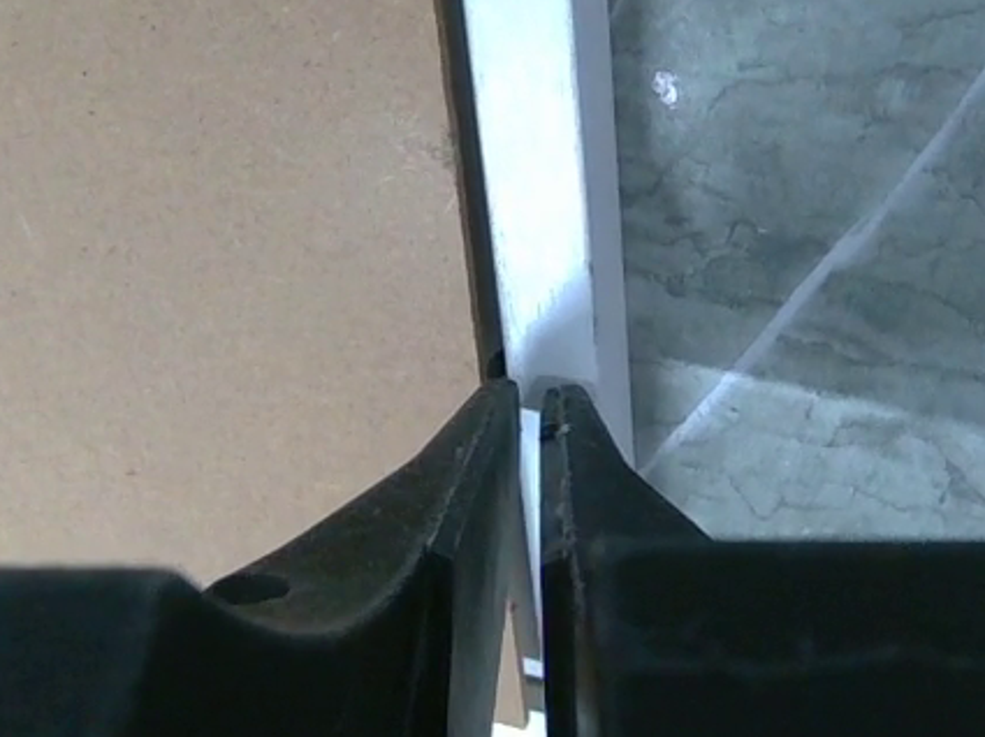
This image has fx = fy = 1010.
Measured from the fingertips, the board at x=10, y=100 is 102 mm away.
